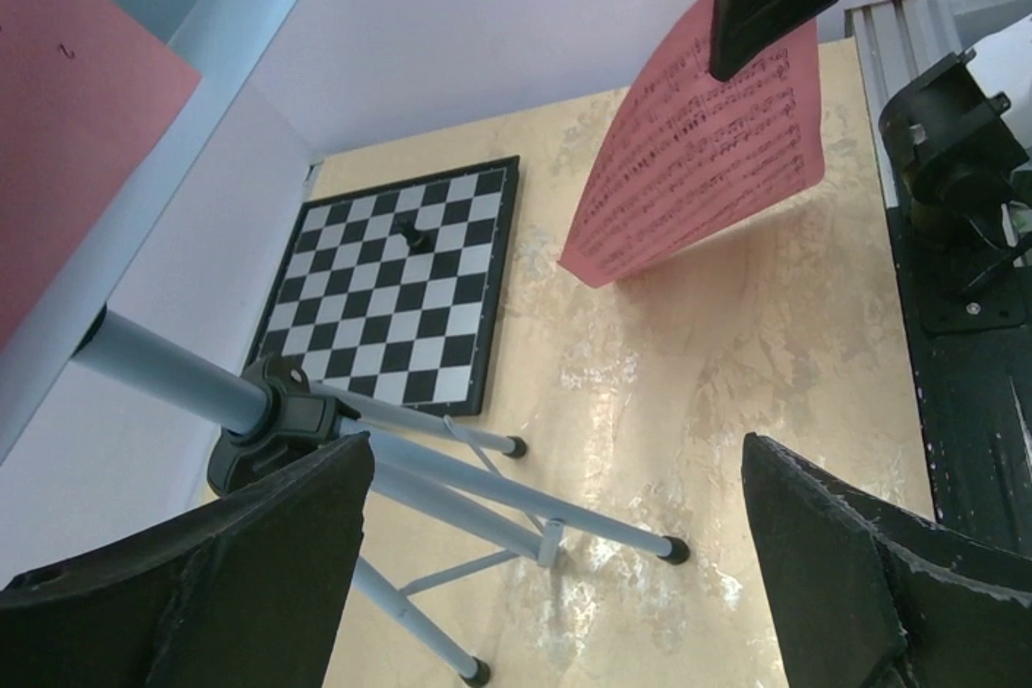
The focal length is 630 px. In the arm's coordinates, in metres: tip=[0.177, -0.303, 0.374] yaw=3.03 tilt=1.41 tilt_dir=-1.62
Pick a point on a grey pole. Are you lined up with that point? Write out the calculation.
Grey pole: at (125, 352)
Going straight down, the gripper lands at: (760, 631)
Error right in the picture ≈ -0.136 m
Error up in the picture ≈ 0.041 m
Picture right, in the arm's axes = (cos(yaw), sin(yaw)) = (cos(3.03), sin(3.03)) = (-0.994, 0.111)
Picture up, in the arm's axes = (-sin(yaw), cos(yaw)) = (-0.111, -0.994)
Move = error right × picture right + error up × picture up = -0.136 × (-0.994, 0.111) + 0.041 × (-0.111, -0.994) = (0.131, -0.056) m
Goal = tip + move = (0.177, -0.303) + (0.131, -0.056) = (0.308, -0.359) m
Distance to move = √(0.131² + (-0.056)²) = 0.142 m
Lined up (within 0.02 m)? 0.142 ≥ 0.02, so no
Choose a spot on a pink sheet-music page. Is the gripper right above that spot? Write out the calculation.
Pink sheet-music page: at (710, 147)
Going straight down, the gripper lands at: (760, 631)
Error right in the picture ≈ 0.031 m, after correcting for the viewing angle (in raw pixels, the point is left of the landing spot)
Error up in the picture ≈ 0.269 m
Picture right, in the arm's axes = (cos(yaw), sin(yaw)) = (cos(3.03), sin(3.03)) = (-0.994, 0.111)
Picture up, in the arm's axes = (-sin(yaw), cos(yaw)) = (-0.111, -0.994)
Move = error right × picture right + error up × picture up = 0.031 × (-0.994, 0.111) + 0.269 × (-0.111, -0.994) = (-0.061, -0.264) m
Goal = tip + move = (0.177, -0.303) + (-0.061, -0.264) = (0.116, -0.567) m
Distance to move = √((-0.061)² + (-0.264)²) = 0.271 m
Lined up (within 0.02 m)? 0.271 ≥ 0.02, so no
